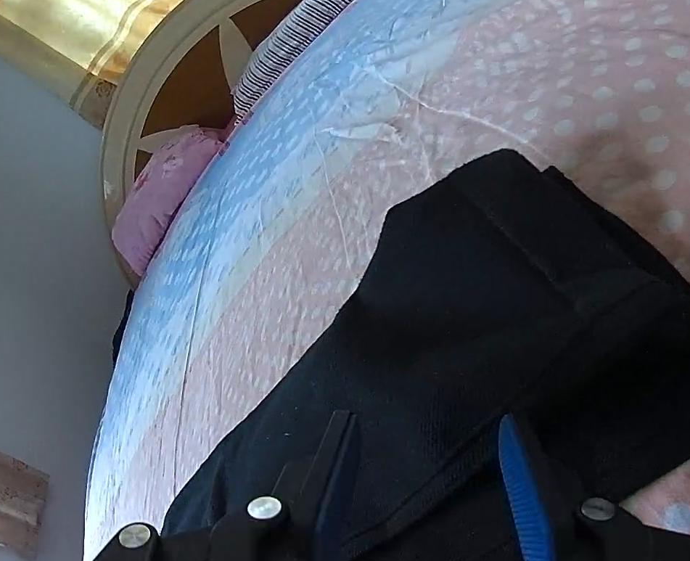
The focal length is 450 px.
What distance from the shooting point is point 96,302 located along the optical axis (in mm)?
2122

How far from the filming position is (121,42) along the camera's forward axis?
4.951 ft

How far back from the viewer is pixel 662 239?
0.116 metres

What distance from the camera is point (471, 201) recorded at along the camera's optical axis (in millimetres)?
163

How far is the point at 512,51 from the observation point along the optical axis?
265 mm

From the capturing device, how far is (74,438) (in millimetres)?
1704

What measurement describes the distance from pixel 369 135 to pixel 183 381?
36.9 centimetres

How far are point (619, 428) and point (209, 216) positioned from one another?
956 mm

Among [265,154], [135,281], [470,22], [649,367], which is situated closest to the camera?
[649,367]

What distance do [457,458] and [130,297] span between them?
2207 millimetres

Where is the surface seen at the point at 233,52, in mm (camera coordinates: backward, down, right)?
(-1588, -905, -481)

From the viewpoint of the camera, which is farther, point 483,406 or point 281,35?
point 281,35

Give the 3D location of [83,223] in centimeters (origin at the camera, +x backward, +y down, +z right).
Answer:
(-190.3, -29.0, -129.3)

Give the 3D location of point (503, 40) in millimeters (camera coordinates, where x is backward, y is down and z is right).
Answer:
(-285, -184, 111)

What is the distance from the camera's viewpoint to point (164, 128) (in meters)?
1.708

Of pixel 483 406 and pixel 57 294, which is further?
pixel 57 294

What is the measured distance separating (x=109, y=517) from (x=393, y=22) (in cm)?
96.4

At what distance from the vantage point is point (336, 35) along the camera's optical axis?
988 mm

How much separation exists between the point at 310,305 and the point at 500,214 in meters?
0.188

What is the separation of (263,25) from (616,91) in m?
1.727

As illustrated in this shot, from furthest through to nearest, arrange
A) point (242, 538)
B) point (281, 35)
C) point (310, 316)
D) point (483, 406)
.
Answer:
1. point (281, 35)
2. point (310, 316)
3. point (483, 406)
4. point (242, 538)

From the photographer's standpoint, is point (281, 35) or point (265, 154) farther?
point (281, 35)

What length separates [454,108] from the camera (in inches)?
11.52
